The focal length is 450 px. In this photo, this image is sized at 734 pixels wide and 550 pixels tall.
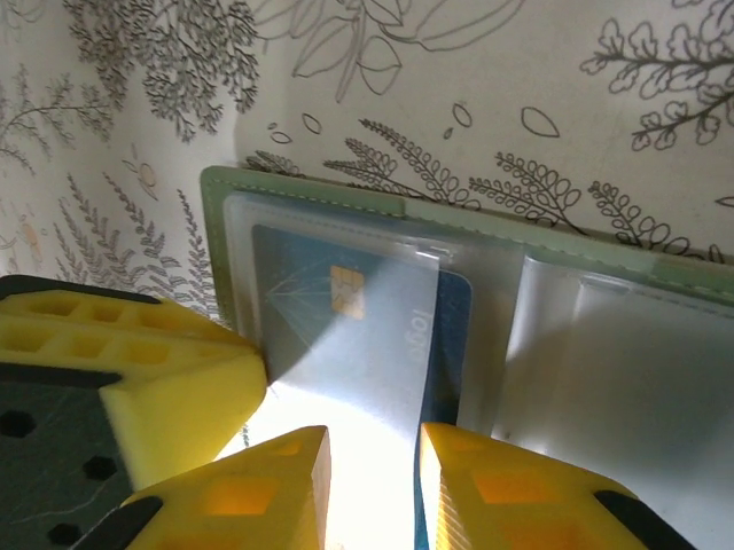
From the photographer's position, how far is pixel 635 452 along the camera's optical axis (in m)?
0.08

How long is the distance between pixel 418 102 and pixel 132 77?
0.09 meters

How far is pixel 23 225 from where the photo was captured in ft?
0.72

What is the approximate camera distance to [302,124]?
0.10 metres

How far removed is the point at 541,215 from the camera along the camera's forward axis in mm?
76

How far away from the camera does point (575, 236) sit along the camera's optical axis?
0.07 meters

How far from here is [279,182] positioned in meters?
0.11

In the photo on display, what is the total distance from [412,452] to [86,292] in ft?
0.31

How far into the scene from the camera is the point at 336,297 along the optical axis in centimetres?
9.6

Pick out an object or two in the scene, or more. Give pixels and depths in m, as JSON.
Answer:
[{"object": "blue credit card", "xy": [345, 332], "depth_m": 0.099}]

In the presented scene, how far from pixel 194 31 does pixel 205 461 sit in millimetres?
103

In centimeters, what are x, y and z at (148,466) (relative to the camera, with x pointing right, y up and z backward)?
(-4.7, -4.0, -9.3)

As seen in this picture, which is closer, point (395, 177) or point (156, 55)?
point (395, 177)

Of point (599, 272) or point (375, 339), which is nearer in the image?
point (599, 272)

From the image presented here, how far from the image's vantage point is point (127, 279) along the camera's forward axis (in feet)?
0.57

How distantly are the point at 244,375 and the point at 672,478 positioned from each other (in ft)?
0.30

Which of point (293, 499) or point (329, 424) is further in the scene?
point (329, 424)

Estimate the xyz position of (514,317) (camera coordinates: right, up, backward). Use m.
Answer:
(0.026, -0.008, -0.079)
